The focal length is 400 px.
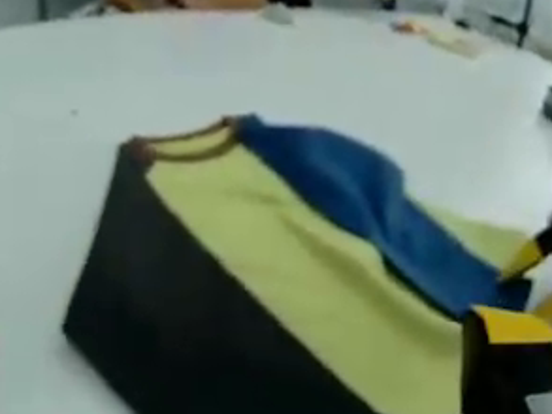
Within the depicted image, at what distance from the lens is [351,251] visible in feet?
1.112

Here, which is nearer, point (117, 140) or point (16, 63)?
point (117, 140)

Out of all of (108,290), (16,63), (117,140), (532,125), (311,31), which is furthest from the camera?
(311,31)

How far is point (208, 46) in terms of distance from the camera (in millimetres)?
787

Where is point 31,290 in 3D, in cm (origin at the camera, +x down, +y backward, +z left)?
(6.9, -25.5, 17.8)

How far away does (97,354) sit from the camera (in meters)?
0.222

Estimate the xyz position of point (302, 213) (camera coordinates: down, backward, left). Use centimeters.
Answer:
(0.7, -38.3, -2.5)

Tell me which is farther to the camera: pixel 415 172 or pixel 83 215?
pixel 415 172

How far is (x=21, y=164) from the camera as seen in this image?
0.369 m

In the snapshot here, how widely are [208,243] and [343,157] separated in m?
0.188

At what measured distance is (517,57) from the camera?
54.35 inches

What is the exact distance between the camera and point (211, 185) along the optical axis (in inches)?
15.67

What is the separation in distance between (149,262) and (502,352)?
0.865ft

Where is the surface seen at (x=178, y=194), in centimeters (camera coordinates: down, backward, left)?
(-1.1, -37.6, 9.3)

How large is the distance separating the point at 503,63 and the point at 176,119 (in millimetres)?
1232

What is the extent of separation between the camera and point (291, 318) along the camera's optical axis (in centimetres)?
28.5

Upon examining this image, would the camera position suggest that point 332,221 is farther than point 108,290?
Yes

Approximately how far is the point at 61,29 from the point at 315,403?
97.1cm

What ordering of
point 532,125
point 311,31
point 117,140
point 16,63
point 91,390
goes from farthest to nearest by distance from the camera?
point 311,31, point 532,125, point 16,63, point 117,140, point 91,390

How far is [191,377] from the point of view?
23.1cm

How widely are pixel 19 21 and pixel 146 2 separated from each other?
1653mm

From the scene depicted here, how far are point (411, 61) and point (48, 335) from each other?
0.980 meters

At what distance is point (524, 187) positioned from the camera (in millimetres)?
494
